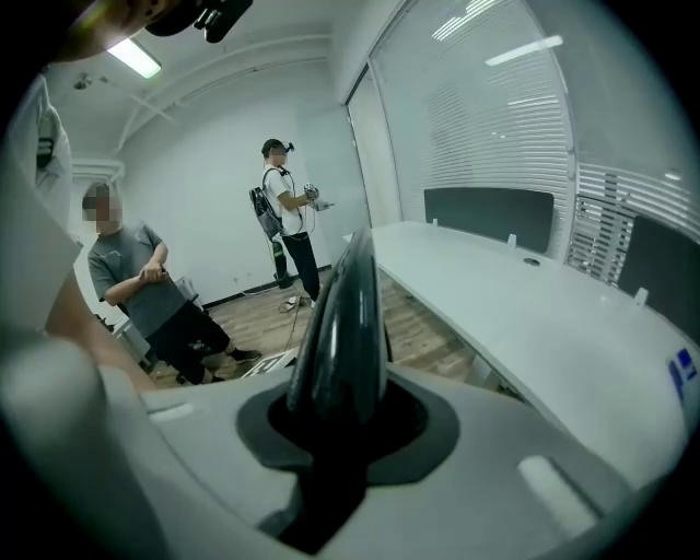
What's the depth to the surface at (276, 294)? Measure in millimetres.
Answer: roughly 2299 millimetres
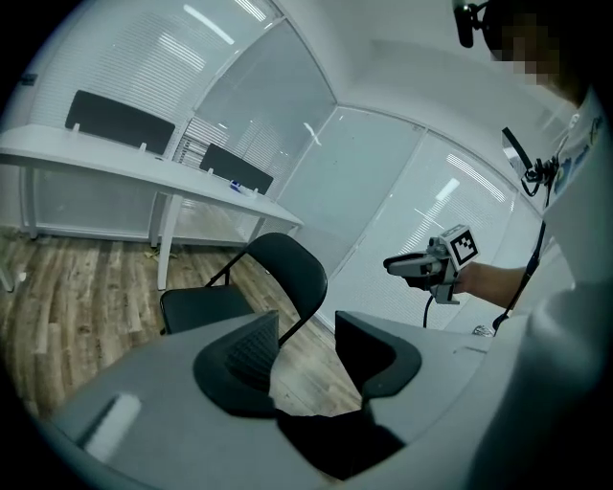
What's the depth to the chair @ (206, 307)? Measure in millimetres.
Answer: roughly 501 millimetres
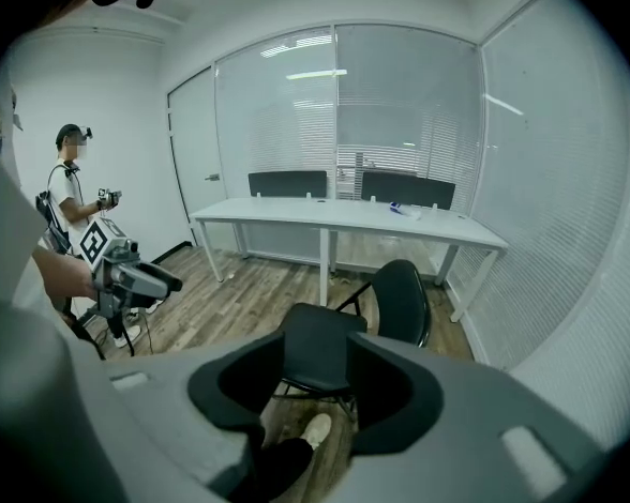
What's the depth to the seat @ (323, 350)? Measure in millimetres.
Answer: roughly 592 millimetres
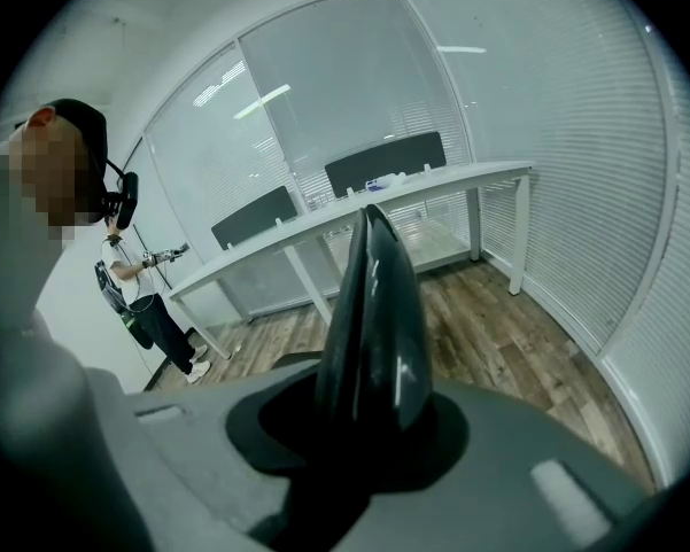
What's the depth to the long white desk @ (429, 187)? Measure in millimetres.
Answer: roughly 551 millimetres
